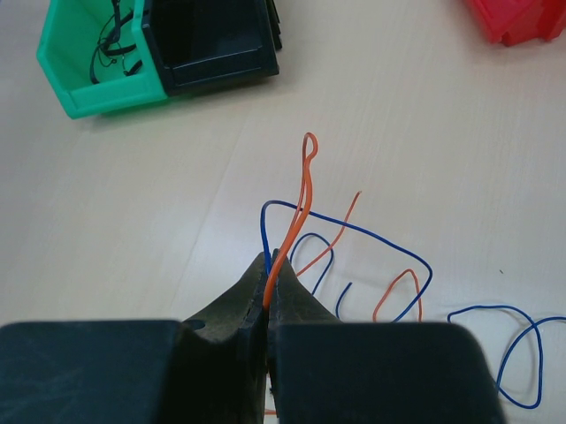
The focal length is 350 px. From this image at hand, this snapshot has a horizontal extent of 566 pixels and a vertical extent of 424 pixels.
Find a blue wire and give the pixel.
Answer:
(371, 234)

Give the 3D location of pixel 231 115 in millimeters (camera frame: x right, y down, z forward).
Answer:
(-56, -103, 362)

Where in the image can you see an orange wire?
(297, 212)

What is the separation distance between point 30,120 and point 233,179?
11.99 inches

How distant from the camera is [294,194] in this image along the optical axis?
31.5 centimetres

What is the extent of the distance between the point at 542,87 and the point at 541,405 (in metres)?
0.246

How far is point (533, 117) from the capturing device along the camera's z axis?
0.285m

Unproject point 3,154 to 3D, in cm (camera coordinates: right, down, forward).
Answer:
(-35.0, -7.5, 42.9)

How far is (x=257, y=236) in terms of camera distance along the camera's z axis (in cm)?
31.0

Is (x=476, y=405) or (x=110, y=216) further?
(x=110, y=216)

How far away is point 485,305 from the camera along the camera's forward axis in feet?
0.817

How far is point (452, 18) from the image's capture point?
13.25 inches

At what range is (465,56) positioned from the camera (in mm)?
320

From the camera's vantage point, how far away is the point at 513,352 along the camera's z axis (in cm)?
23.6

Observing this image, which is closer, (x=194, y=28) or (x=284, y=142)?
(x=284, y=142)

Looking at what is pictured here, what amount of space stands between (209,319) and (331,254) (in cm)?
21.7

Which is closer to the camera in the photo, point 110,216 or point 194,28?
point 110,216

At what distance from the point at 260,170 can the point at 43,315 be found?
0.823 ft

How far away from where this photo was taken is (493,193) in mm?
273
